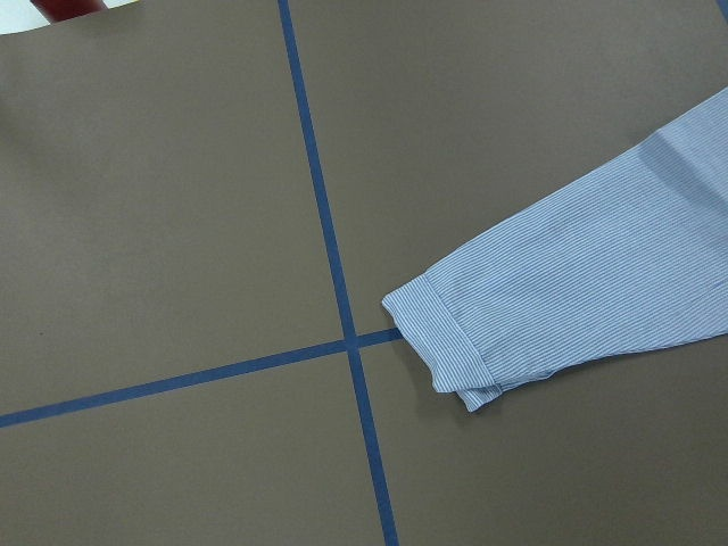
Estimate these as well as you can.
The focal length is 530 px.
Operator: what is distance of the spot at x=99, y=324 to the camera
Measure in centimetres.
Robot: 46.1
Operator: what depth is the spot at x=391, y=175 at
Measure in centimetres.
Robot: 47.1
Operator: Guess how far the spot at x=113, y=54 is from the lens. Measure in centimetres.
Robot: 53.2
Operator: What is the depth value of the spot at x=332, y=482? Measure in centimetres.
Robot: 41.1
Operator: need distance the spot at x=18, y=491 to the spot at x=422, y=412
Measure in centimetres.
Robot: 33.7
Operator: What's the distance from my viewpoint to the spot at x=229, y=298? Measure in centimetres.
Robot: 45.6
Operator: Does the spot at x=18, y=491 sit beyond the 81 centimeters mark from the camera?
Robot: nope
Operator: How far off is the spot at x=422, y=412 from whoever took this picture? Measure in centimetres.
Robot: 41.8
